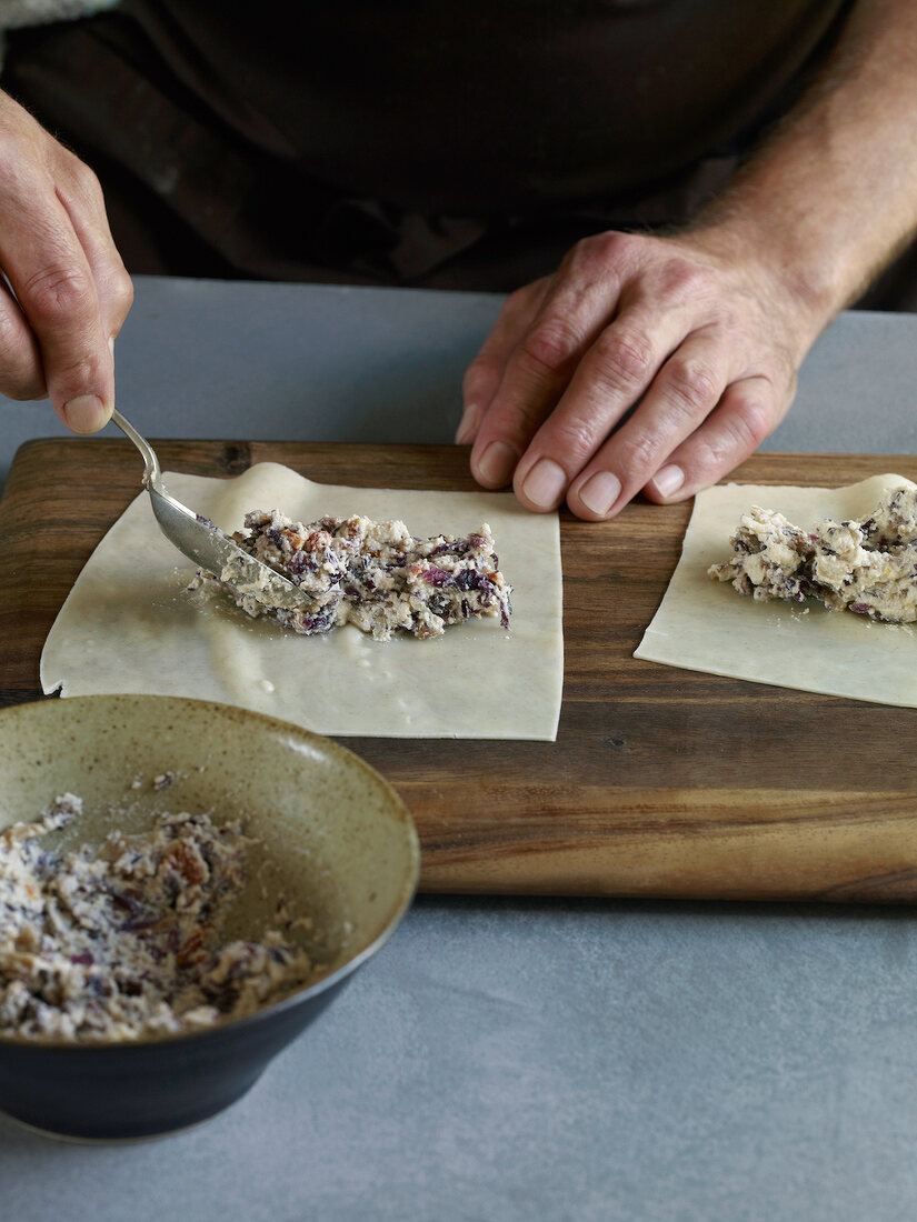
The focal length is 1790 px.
Estimate the distance from the camera to the square pasta sheet @ [335, 664].
a. 32 centimetres b. 50 centimetres
b. 50 centimetres
What's the span of the square pasta sheet @ [335, 664] along its longest direction?
a. 29 centimetres b. 62 centimetres c. 14 centimetres
c. 14 centimetres
